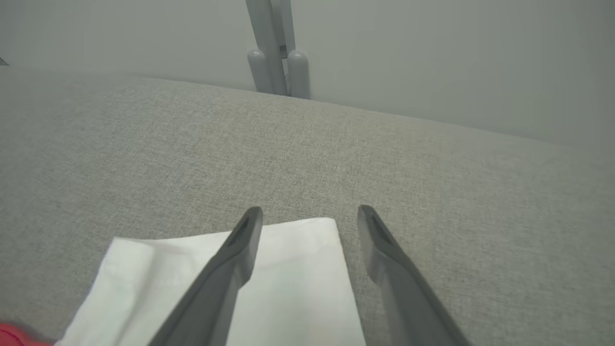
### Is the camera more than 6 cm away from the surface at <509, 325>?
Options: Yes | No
Yes

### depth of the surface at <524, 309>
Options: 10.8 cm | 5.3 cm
10.8 cm

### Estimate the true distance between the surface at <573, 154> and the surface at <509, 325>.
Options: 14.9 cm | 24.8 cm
14.9 cm

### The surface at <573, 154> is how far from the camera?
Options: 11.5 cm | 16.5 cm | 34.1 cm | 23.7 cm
16.5 cm

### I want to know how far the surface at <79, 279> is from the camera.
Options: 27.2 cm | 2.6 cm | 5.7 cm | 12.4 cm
12.4 cm

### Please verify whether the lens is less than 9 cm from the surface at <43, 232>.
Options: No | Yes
No

